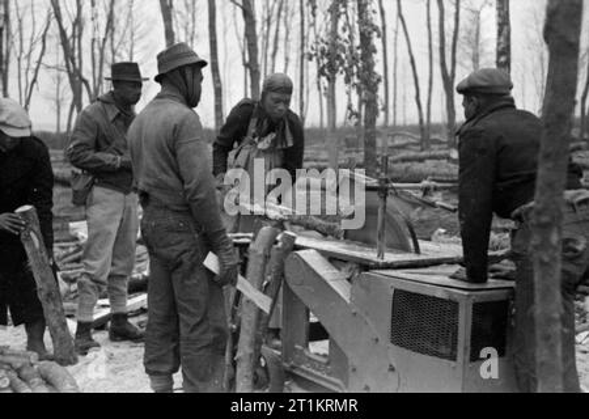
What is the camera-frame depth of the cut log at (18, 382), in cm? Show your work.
Edge pixels: (6, 390), (32, 390)
True span parallel to the image plane ≈ 17.7 cm
Apparent span = 32 − 6 = 26 px
Focal length ≈ 720 px
Distance from the camera = focal length × true span / apparent span = 720 × 17.7 / 26 = 490.2 cm
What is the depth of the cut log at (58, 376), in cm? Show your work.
Edge pixels: (38, 364), (79, 390)
True span parallel to the image plane ≈ 33.3 cm
Apparent span = √((79 − 38)² + (390 − 364)²) = 49 px
Distance from the camera = focal length × true span / apparent span = 720 × 33.3 / 49 = 489.3 cm
